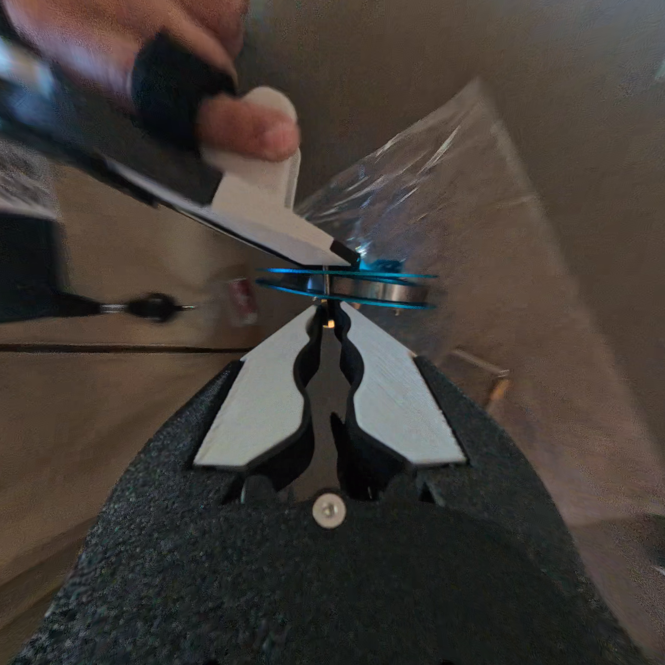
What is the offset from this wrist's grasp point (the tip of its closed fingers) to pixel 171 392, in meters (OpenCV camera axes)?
(-0.160, 0.075, 0.125)

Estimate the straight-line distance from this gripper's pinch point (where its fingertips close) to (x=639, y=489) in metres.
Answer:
0.222

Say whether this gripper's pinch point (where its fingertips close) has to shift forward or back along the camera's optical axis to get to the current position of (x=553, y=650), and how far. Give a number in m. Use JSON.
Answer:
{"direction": "back", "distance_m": 0.115}

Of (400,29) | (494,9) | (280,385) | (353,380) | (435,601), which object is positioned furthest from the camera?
(400,29)

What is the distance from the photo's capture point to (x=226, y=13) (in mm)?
112

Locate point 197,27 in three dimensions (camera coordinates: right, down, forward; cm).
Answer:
(-5.2, -11.8, 10.8)

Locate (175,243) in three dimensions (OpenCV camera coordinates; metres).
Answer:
(-0.166, -0.094, 0.295)

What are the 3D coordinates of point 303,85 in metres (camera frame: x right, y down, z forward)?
(-0.028, -0.236, 0.267)

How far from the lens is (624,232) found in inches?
6.85

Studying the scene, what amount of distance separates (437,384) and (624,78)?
247mm

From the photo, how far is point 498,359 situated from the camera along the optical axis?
0.668 feet

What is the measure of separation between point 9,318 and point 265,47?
0.333 m

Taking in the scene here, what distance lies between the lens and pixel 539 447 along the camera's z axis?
19.4 centimetres

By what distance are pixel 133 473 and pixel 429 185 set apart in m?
0.250

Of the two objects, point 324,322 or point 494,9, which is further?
point 494,9

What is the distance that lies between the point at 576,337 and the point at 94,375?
0.362 metres

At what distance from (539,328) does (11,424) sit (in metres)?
0.364

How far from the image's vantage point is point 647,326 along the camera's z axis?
0.170m

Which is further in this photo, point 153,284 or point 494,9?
point 153,284

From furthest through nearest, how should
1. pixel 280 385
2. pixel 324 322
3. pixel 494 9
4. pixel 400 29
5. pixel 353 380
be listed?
pixel 400 29
pixel 494 9
pixel 324 322
pixel 353 380
pixel 280 385

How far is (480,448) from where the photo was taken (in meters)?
0.066

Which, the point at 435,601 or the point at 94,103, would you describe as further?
the point at 94,103

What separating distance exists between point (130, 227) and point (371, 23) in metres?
0.279

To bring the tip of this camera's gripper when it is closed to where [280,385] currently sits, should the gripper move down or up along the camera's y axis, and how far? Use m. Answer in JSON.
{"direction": "down", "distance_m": 0.031}

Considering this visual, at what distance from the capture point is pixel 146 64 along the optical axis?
89 millimetres

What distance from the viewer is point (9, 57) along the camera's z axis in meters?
0.090

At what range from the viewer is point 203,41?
0.108 metres
